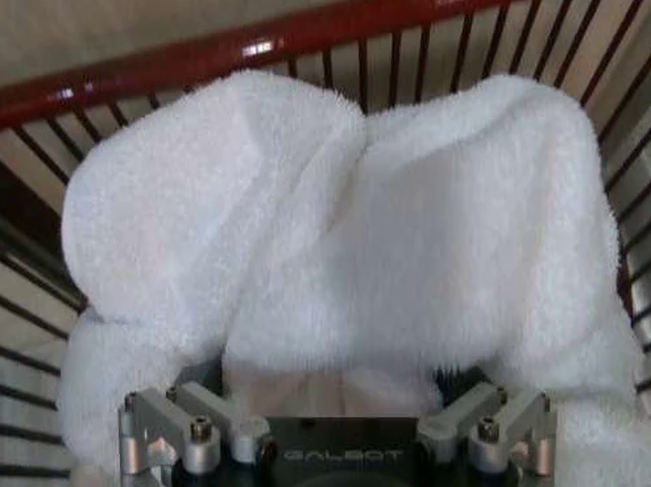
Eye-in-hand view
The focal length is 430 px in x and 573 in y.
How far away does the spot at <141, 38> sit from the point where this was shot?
The spot at <141, 38> sits about 24.7 cm away.

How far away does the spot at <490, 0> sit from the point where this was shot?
The spot at <490, 0> sits about 21.0 cm away.

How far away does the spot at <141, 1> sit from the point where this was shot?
The spot at <141, 1> sits about 23.1 cm away.

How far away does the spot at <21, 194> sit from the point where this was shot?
The spot at <21, 194> sits about 30.8 cm away.

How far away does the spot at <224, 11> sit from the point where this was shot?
The spot at <224, 11> sits about 24.8 cm away.

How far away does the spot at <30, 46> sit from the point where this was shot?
The spot at <30, 46> sits about 23.3 cm away.

